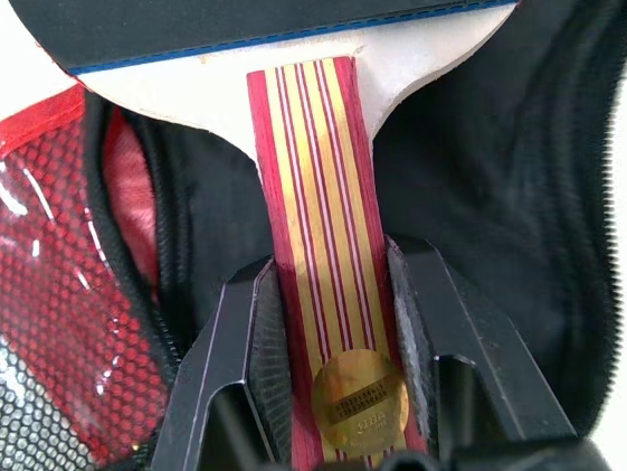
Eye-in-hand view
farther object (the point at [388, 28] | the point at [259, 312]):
the point at [388, 28]
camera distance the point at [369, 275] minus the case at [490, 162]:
-3 centimeters
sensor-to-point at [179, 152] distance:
13 centimeters
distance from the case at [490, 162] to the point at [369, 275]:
5 centimeters
